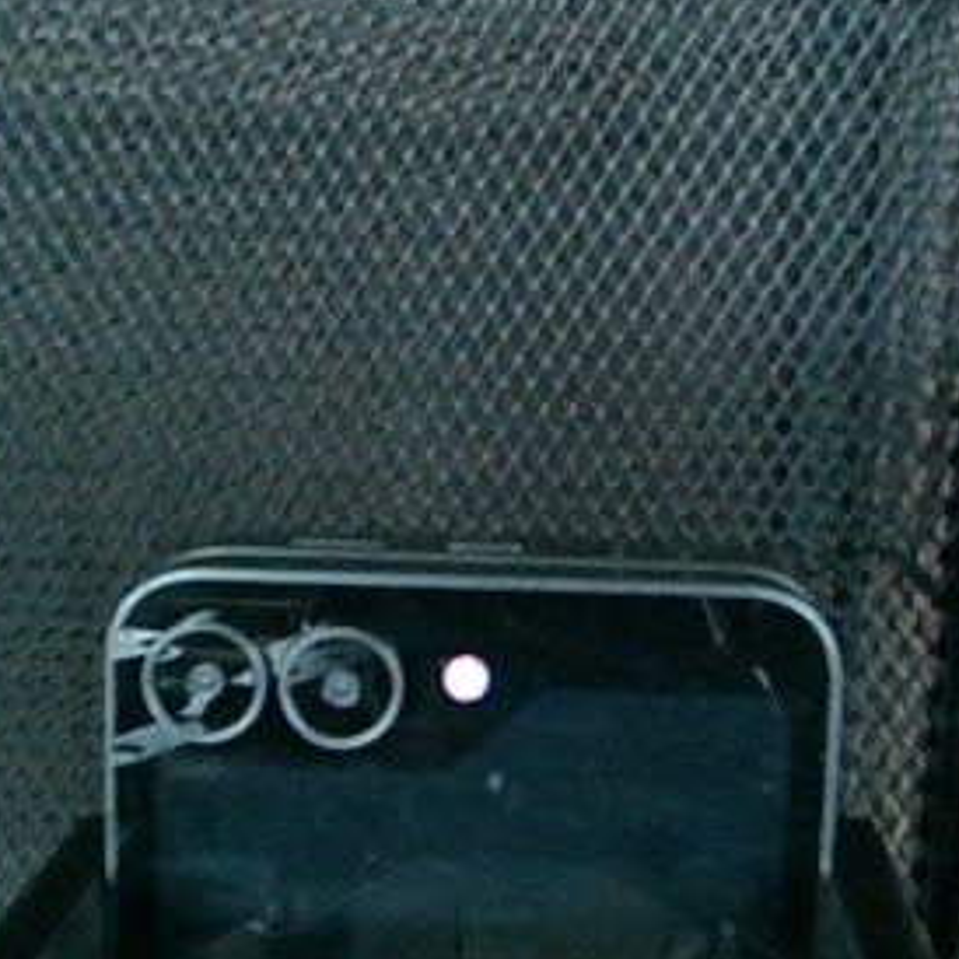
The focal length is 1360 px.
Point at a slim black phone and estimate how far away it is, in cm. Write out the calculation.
Location: (470, 827)
Endpoints: (110, 882), (820, 882)
Span in the image = 820 - 110 = 710 px
True span ~ 7.1 cm
Distance from the camera = focal length * true span / span in the image = 1360 * 7.1 / 710 = 13.6 cm
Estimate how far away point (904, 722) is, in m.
0.17
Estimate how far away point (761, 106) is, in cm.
27.7
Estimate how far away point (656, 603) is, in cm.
13.0
